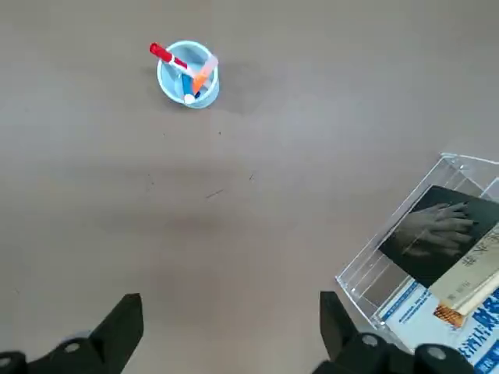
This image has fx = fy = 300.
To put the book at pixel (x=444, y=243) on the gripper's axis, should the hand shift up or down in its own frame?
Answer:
down
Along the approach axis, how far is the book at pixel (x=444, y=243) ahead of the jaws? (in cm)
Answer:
approx. 30.5 cm
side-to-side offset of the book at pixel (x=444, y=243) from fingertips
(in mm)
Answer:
309 mm right
